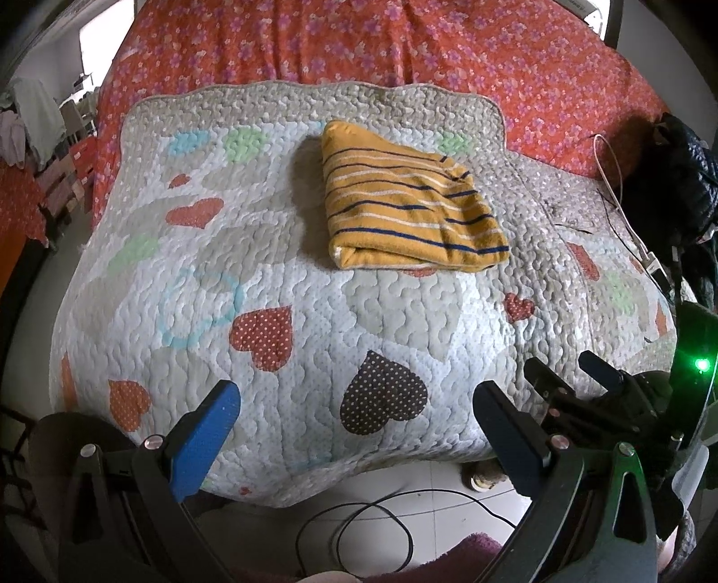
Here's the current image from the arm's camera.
> Give the pixel coordinates of a yellow striped garment.
(411, 202)
> Any quilted blanket in view? (yes/no)
yes
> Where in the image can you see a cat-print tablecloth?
no cat-print tablecloth in this image
